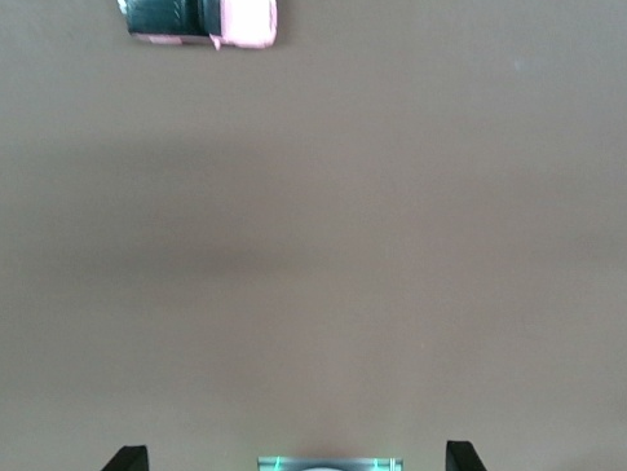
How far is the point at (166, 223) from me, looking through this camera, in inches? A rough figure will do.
22 in
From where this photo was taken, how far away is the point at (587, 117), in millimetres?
479 mm
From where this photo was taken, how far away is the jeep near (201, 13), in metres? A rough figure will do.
0.44 m
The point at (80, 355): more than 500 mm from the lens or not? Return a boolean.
true
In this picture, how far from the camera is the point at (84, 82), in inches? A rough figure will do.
20 in
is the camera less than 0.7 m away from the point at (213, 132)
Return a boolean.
true
